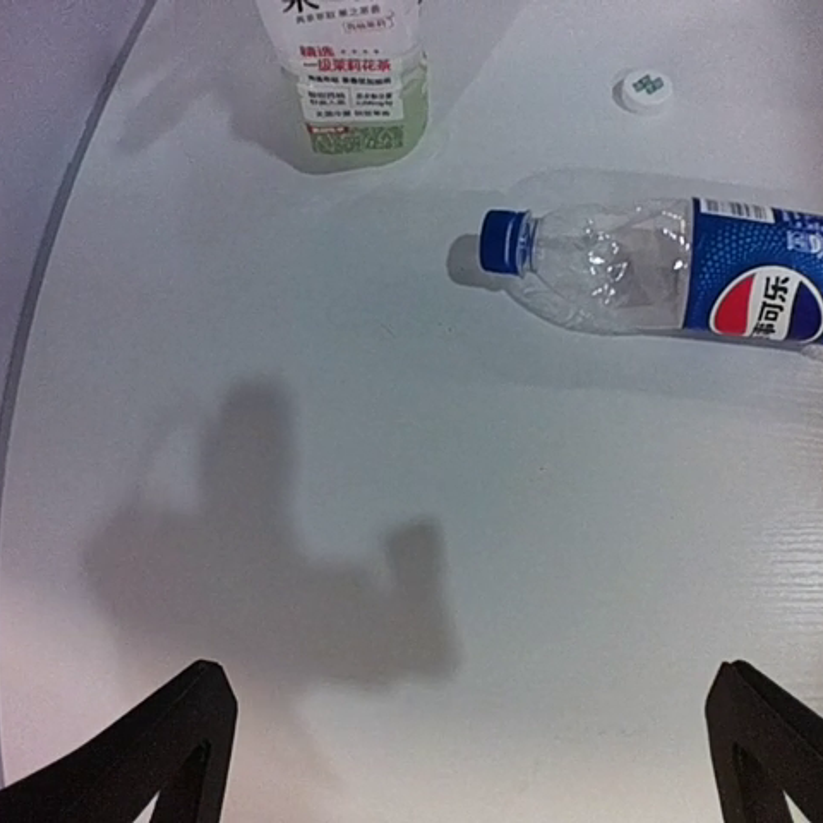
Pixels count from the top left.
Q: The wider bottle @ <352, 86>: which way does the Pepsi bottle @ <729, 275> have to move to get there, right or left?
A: left
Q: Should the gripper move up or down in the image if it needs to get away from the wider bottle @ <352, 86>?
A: down
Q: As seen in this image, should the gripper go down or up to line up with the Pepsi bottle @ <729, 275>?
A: up
